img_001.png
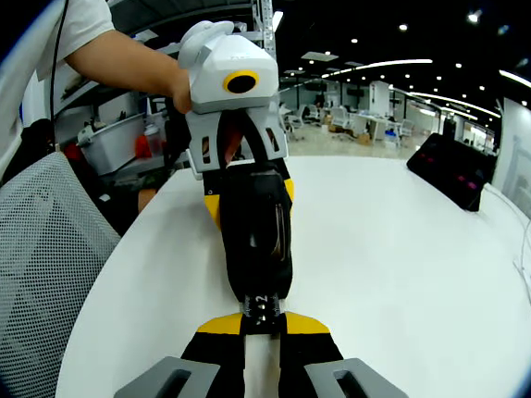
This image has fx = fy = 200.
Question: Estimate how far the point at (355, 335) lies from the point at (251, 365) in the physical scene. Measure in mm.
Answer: 71 millimeters.

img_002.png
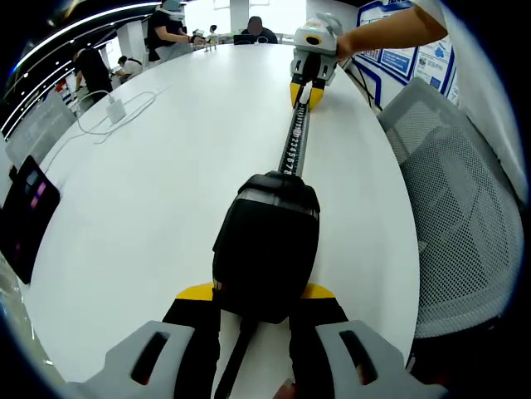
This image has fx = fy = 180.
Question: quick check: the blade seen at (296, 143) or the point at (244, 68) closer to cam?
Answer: The blade seen at (296, 143).

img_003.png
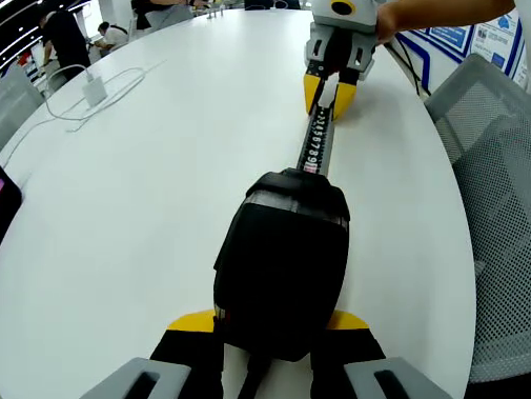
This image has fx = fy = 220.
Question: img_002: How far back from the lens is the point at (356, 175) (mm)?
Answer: 204 millimeters.

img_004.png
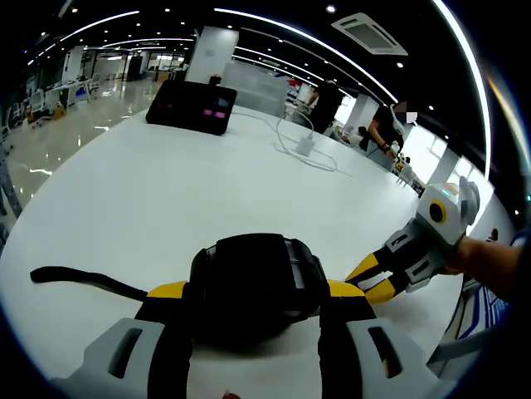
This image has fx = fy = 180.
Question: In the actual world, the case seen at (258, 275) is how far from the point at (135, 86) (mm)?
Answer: 5940 millimeters.

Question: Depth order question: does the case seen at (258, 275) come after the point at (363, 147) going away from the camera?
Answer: No.

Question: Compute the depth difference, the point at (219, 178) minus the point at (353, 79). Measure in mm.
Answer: -3818 millimeters.

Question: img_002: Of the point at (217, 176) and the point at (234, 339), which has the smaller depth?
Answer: The point at (234, 339).

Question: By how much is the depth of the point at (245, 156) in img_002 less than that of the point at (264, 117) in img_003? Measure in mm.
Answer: 39 millimeters.

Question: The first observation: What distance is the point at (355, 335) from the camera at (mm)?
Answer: 97 millimeters.

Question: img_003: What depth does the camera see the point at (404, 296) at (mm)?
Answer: 131 millimeters.

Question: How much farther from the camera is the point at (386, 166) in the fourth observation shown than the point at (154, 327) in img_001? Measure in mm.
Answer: 1150 millimeters.

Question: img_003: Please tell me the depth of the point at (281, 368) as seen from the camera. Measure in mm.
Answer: 106 millimeters.

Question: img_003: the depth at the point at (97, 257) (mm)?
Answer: 151 millimeters.

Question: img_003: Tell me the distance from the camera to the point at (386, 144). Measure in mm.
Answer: 229 millimeters.

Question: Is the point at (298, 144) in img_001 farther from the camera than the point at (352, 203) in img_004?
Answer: Yes.

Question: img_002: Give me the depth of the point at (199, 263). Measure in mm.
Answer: 142 millimeters.

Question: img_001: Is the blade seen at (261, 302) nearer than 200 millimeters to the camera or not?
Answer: Yes.

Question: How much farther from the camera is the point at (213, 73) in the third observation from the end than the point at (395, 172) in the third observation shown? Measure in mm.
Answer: 255 millimeters.

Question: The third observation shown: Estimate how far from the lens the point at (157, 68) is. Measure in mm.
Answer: 412 millimeters.

